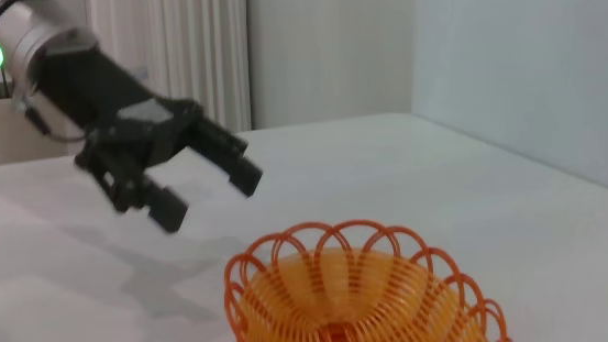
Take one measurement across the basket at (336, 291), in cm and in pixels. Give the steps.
True span ≈ 12.6 cm
Edges: (225, 280), (473, 280)
Span in pixels = 473 - 225 = 248 px
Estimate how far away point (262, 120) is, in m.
1.894
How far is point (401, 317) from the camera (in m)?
0.358
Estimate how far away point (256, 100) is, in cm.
192.3
